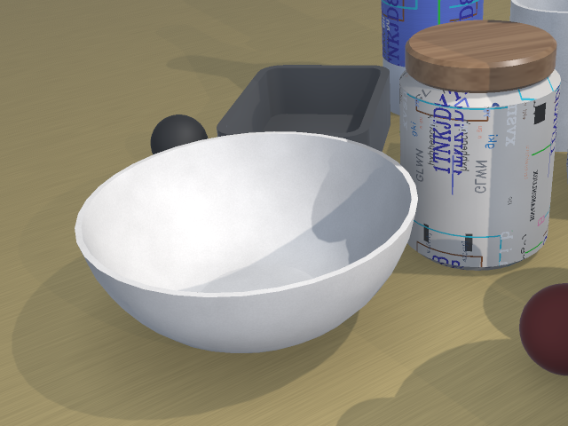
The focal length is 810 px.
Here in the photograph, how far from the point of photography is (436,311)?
0.399 metres

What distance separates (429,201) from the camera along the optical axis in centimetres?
41.5

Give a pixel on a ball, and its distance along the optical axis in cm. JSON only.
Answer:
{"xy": [556, 329], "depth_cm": 33.0}

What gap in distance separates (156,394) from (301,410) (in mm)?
67

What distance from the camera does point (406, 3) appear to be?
577mm

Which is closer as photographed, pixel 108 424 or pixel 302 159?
pixel 108 424

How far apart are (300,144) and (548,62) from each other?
14.0cm

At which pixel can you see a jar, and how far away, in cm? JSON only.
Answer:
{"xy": [479, 140], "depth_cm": 38.6}

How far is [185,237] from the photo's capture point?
0.446 meters

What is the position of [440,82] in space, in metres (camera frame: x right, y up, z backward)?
(0.075, 0.062, -0.384)

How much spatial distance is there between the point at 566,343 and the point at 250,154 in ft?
0.679

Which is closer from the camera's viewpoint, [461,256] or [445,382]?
[445,382]

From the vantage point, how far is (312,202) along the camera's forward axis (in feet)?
1.486

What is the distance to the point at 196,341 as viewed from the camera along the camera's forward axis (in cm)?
34.6

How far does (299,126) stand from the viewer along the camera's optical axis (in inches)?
24.13

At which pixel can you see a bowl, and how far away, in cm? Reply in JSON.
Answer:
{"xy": [248, 237], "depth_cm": 45.6}

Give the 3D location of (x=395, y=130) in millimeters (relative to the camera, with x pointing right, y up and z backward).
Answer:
(83, 61, -598)

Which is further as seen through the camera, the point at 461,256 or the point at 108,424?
the point at 461,256

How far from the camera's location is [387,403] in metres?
0.346

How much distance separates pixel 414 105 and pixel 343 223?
0.078m
